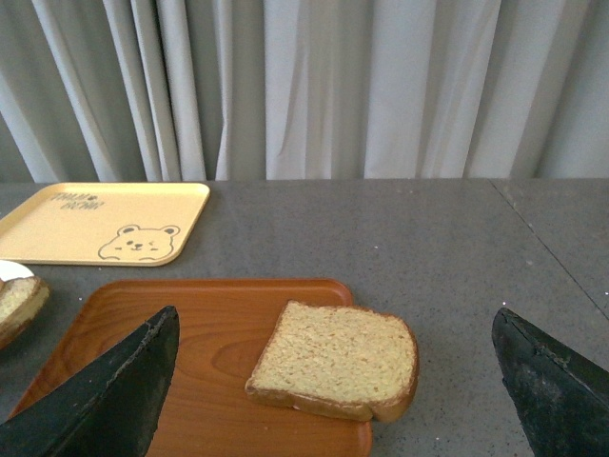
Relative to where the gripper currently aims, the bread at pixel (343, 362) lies 27 mm right and 206 mm down.
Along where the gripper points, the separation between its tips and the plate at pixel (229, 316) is 248 mm.
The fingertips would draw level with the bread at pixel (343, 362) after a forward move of 164 mm.
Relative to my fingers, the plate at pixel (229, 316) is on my left.
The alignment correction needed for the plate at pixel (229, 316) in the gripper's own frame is 94 mm left and 227 mm down.
